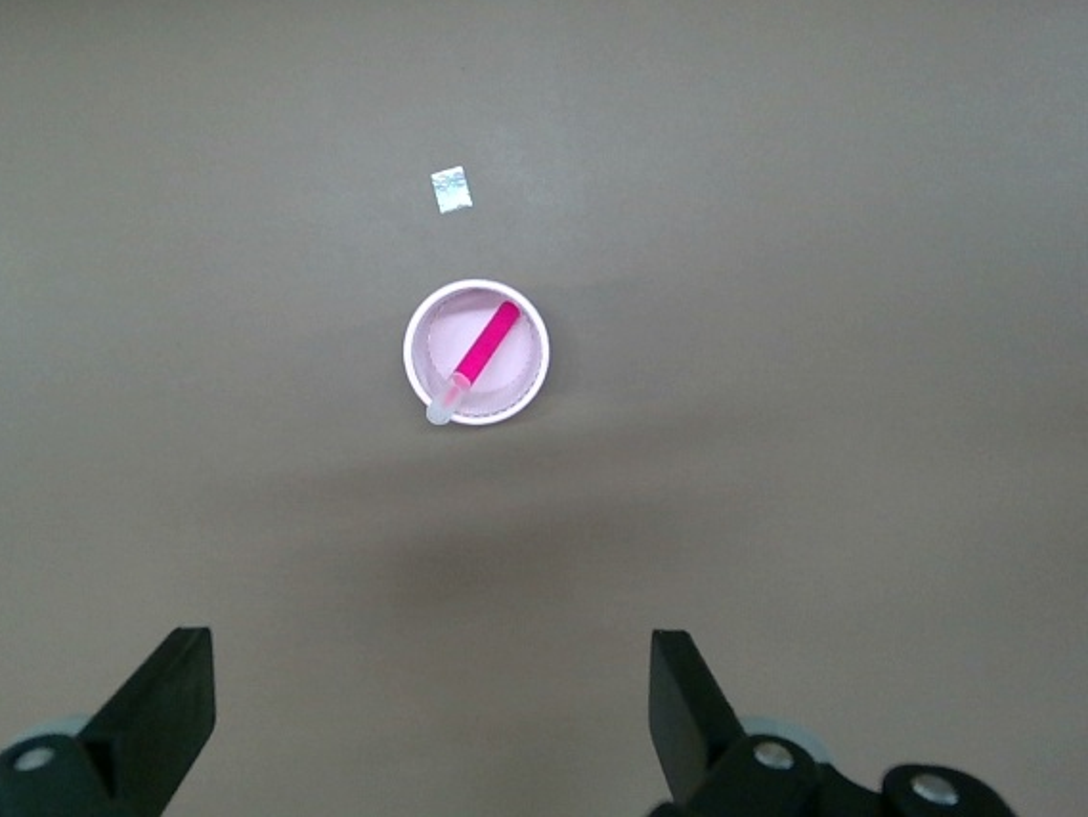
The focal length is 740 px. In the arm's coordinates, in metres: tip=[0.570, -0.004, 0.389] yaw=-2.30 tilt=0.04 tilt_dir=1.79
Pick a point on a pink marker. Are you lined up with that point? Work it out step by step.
Pink marker: at (448, 400)
Spot straight below the gripper: (480, 389)
Gap right in the image ≈ -0.019 m
Gap up in the image ≈ 0.002 m
Image right, in the arm's axes = (cos(yaw), sin(yaw)) = (cos(-2.30), sin(-2.30)) = (-0.666, -0.746)
Image up, in the arm's axes = (-sin(yaw), cos(yaw)) = (0.746, -0.666)
Move = gap right · image right + gap up · image up = -0.019 · (-0.666, -0.746) + 0.002 · (0.746, -0.666) = (0.014, 0.013) m
New position = tip + move = (0.570, -0.004) + (0.014, 0.013) = (0.584, 0.009) m
Distance to move = √(0.014² + 0.013²) = 0.019 m
Lined up (within 0.02 m)? 0.019 < 0.02, so yes
